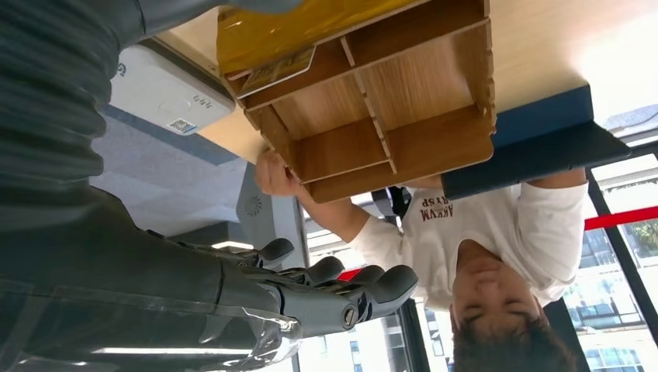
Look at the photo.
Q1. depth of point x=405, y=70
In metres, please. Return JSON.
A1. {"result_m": 0.318}

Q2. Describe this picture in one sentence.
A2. In an upside-down view, a dark robotic hand reaches in from the left while a person in a white T-shirt sits at a table by a wooden box with compartments.

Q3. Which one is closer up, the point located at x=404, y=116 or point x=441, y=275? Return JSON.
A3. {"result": "point located at x=404, y=116"}

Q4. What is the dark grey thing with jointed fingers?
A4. A robotic hand

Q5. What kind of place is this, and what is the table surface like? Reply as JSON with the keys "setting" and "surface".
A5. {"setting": "indoors, beside large windows", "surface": "light wood-coloured tabletop"}

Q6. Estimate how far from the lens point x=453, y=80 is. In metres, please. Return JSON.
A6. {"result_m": 0.325}

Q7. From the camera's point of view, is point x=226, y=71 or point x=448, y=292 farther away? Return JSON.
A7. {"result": "point x=448, y=292"}

